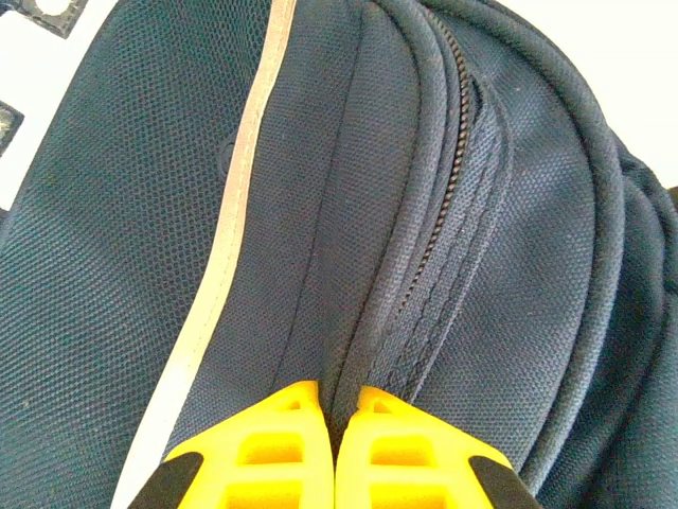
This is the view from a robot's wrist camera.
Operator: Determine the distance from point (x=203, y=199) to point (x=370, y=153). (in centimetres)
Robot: Approximately 6.3 centimetres.
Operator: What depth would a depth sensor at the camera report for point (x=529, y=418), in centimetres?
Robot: Looks like 9.4 centimetres.
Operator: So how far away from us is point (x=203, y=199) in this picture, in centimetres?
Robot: Depth: 13.0 centimetres.
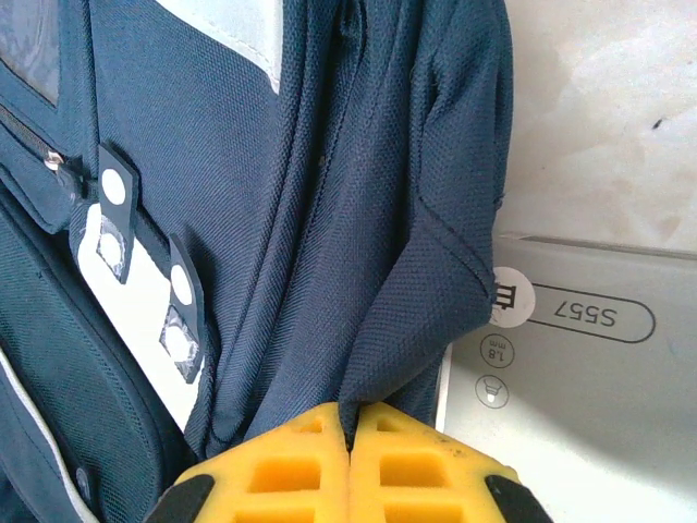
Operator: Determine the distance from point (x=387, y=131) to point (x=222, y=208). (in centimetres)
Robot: Approximately 6.6 centimetres.
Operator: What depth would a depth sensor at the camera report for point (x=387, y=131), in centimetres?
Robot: Looks like 9.9 centimetres.
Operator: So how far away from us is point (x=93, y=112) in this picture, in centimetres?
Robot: Depth: 17.7 centimetres.
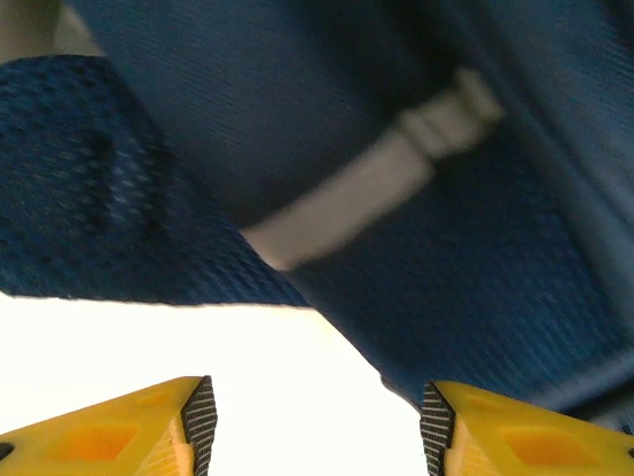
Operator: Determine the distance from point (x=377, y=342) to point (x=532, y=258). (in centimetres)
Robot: Approximately 3.9 centimetres.
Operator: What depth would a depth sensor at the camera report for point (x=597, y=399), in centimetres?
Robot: Looks like 11.0 centimetres.
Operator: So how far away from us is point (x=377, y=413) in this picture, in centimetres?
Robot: Depth: 18.5 centimetres.
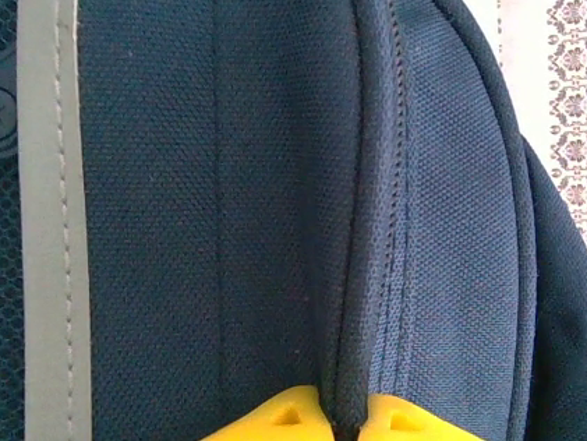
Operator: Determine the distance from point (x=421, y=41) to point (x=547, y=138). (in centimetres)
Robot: Approximately 70.8 centimetres.
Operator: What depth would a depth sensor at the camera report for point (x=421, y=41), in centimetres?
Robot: Looks like 10.1 centimetres.
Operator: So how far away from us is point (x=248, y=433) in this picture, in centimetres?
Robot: Depth: 7.6 centimetres.
